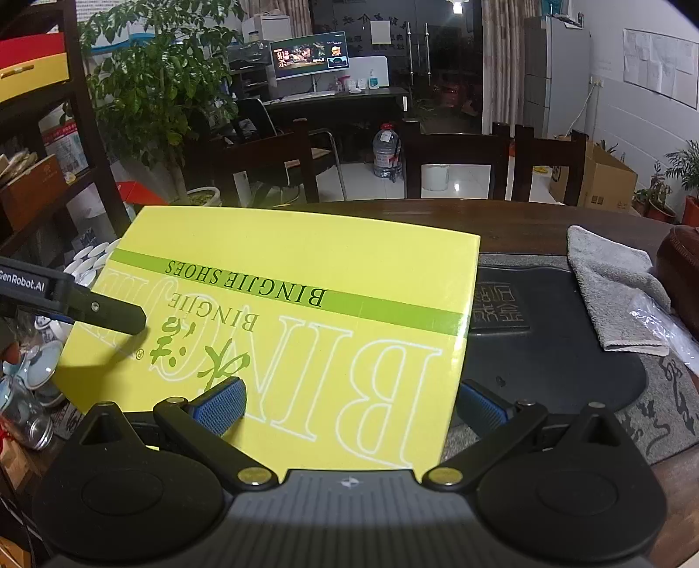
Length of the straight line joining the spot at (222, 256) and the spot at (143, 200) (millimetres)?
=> 1240 millimetres.
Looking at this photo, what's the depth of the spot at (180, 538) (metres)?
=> 0.036 metres.
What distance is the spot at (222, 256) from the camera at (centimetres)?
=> 18.4 centimetres.
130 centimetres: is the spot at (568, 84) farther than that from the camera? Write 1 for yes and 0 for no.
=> 1
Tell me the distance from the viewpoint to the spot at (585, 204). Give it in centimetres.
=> 168.0 centimetres.
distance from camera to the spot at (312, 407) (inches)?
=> 5.2 inches.
